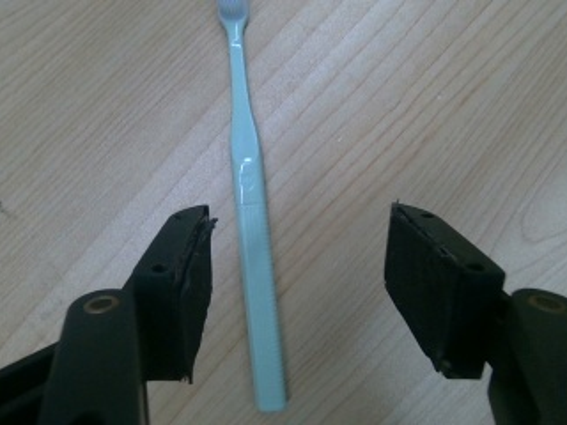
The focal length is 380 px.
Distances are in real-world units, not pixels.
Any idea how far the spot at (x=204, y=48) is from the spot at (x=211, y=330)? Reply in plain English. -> Measured point to point, the spot at (x=204, y=48) and the spot at (x=211, y=330) are 117 mm apart.
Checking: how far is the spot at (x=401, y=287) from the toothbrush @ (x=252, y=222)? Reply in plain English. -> The spot at (x=401, y=287) and the toothbrush @ (x=252, y=222) sit about 72 mm from each other.
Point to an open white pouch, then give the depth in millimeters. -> I can't answer that: there isn't an open white pouch in the photo.
